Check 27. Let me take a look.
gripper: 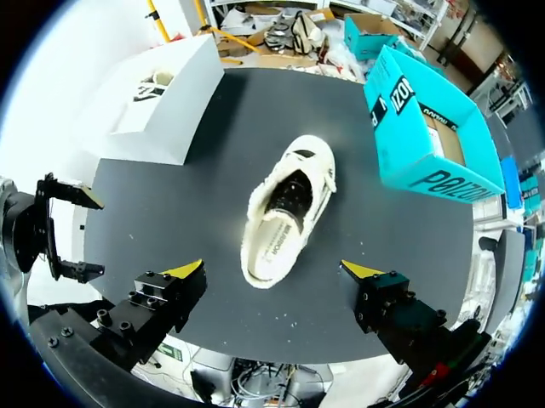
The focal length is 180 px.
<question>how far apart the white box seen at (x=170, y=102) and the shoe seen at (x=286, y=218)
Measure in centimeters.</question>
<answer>27.5 centimetres</answer>
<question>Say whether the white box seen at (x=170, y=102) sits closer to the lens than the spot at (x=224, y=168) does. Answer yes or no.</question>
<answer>Yes</answer>
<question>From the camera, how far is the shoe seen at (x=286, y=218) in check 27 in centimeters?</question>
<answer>22.0 centimetres</answer>
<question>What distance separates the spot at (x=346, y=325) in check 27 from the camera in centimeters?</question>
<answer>26.3 centimetres</answer>
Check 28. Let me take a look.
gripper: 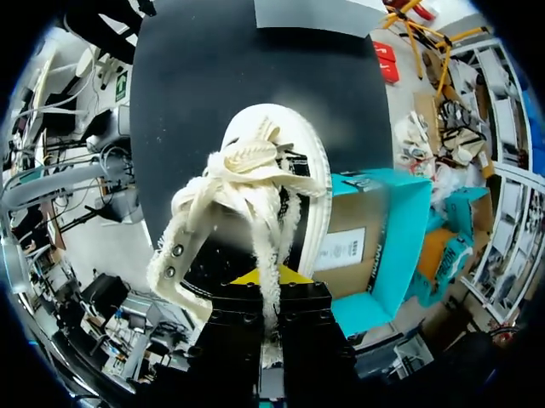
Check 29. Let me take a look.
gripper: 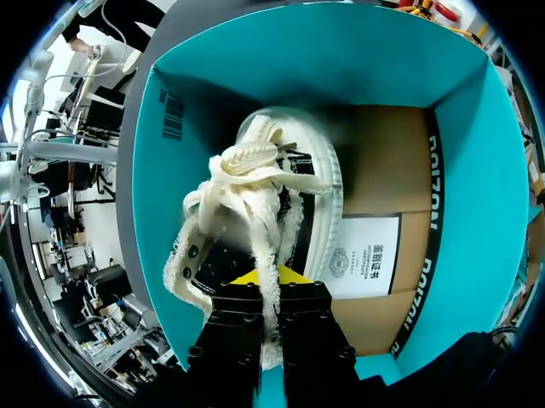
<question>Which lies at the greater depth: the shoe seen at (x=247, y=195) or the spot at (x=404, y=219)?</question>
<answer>The spot at (x=404, y=219)</answer>
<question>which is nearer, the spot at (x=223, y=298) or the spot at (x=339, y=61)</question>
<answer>The spot at (x=223, y=298)</answer>
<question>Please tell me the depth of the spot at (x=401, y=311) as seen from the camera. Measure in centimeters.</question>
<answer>17.6 centimetres</answer>
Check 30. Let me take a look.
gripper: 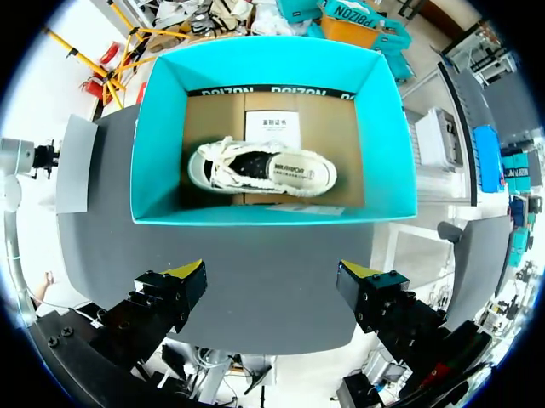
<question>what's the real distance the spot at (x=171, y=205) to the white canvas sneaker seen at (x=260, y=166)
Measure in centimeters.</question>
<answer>18.5 centimetres</answer>
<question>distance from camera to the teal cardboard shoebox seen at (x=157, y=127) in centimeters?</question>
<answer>24.0 centimetres</answer>
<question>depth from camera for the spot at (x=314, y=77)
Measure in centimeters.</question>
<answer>28.4 centimetres</answer>
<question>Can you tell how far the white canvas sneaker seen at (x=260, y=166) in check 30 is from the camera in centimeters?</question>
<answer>26.7 centimetres</answer>
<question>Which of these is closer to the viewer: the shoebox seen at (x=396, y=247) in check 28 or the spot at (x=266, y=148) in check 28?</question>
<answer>The spot at (x=266, y=148) in check 28</answer>
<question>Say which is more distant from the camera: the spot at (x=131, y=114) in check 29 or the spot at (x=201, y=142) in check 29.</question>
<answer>The spot at (x=131, y=114) in check 29</answer>
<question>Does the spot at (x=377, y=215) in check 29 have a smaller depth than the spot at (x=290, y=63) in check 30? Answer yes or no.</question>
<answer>Yes</answer>
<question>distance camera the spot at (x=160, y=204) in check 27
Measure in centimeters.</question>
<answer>32.0 centimetres</answer>
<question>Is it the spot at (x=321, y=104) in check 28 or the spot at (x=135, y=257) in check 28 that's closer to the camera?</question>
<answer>The spot at (x=321, y=104) in check 28</answer>
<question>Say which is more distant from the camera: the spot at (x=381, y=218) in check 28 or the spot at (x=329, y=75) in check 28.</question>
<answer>The spot at (x=381, y=218) in check 28</answer>
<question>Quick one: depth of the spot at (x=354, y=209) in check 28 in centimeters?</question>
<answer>41.2 centimetres</answer>
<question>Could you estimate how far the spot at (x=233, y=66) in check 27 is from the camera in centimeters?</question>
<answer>133.2 centimetres</answer>
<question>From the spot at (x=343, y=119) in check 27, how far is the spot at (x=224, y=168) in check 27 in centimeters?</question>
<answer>27.6 centimetres</answer>
